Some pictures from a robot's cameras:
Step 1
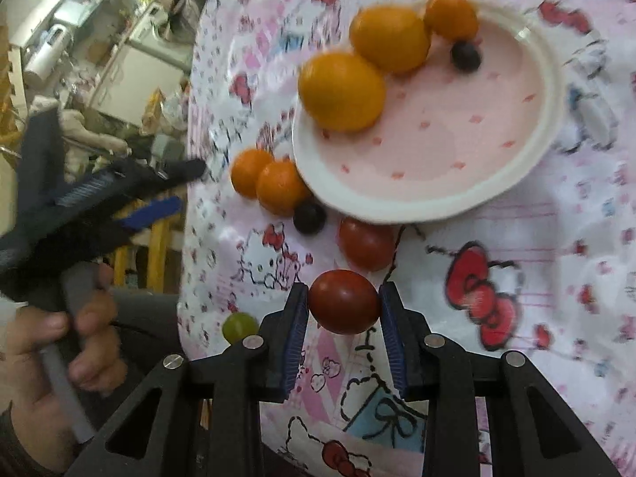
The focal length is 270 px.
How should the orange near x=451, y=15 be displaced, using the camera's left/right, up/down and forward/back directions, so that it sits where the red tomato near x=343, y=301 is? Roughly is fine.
7 cm to the left, 17 cm down, 3 cm back
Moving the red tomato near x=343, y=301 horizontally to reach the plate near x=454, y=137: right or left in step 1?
right
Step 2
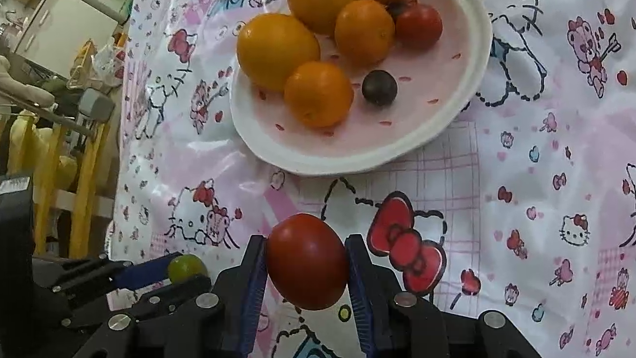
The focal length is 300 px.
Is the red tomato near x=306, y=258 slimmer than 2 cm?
no
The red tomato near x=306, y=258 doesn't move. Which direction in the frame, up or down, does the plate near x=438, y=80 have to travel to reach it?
down
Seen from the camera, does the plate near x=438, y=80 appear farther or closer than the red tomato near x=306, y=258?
farther
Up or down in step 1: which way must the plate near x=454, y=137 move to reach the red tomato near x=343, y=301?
down
